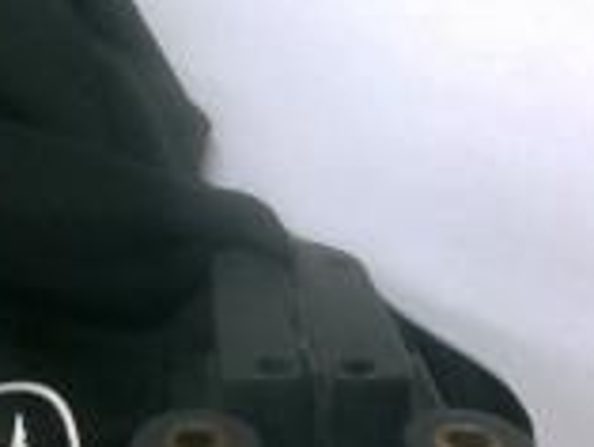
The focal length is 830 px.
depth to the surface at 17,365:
13.8 centimetres
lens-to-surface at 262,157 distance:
22.2 centimetres
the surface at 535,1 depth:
25.8 centimetres
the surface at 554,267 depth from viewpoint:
19.2 centimetres
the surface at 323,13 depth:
26.3 centimetres
